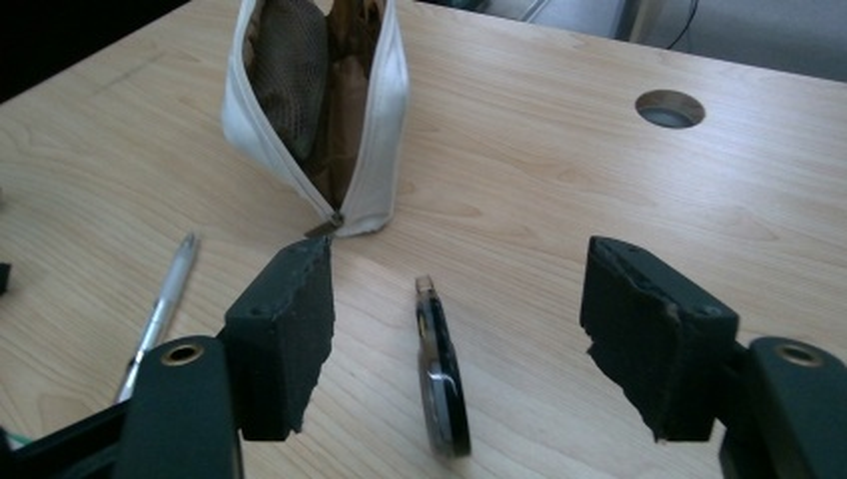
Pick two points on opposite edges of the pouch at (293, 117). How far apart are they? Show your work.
True span ≈ 9.3 cm
Edges: (222, 117), (404, 117)
Span in pixels = 404 − 222 = 182 px
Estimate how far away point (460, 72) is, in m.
0.387
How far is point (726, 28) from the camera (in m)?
1.571
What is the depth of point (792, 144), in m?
0.300
